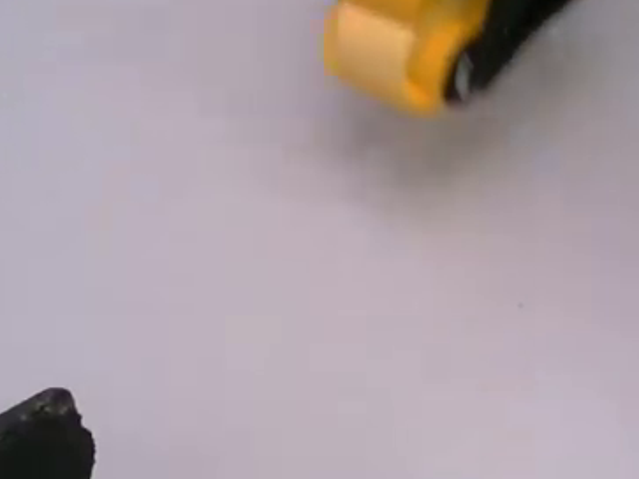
The camera sees point column 391, row 284 at a depth of 278 millimetres.
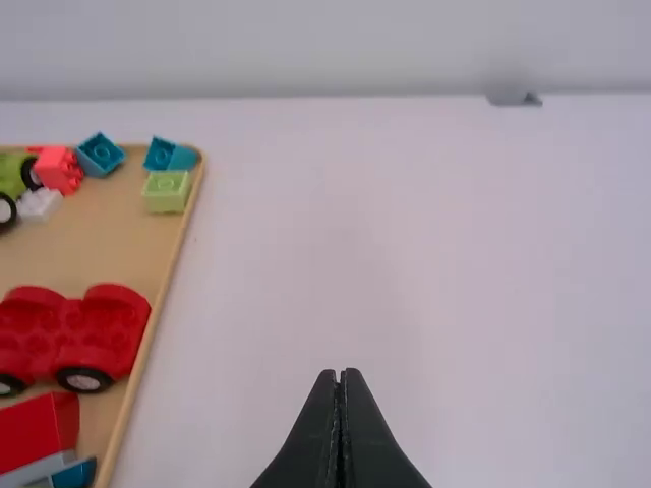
The camera sees point column 74, row 219 at a depth of 333 millimetres.
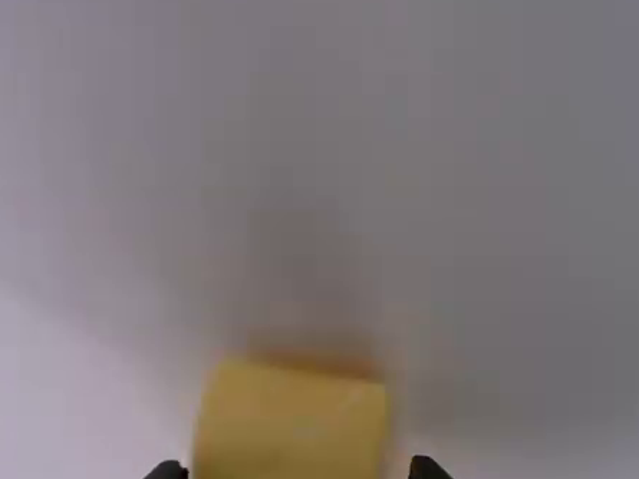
The camera sees point column 214, row 436 at a depth of 95 millimetres.
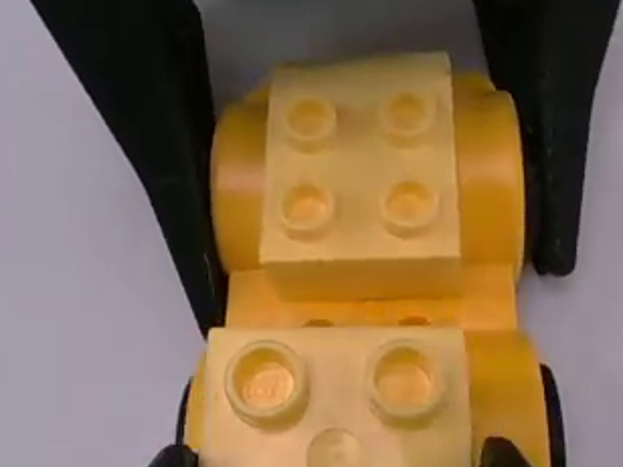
The camera sees point column 575, row 354 at a depth of 151 millimetres.
